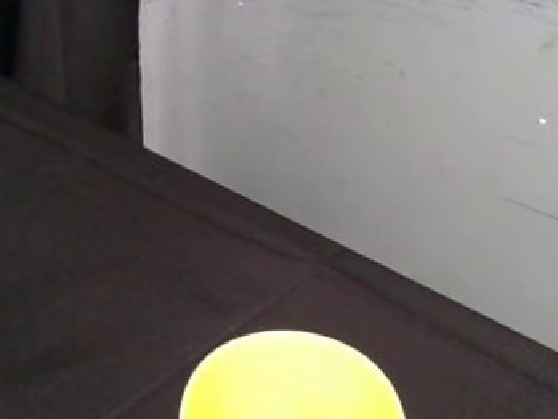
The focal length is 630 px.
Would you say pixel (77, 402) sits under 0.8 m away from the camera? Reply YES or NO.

YES

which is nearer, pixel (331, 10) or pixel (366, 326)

pixel (366, 326)

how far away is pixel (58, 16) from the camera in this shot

roughly 0.806 m

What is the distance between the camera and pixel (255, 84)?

roughly 0.841 m

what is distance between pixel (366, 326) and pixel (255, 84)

roughly 0.507 m

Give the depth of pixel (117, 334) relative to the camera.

roughly 0.376 m

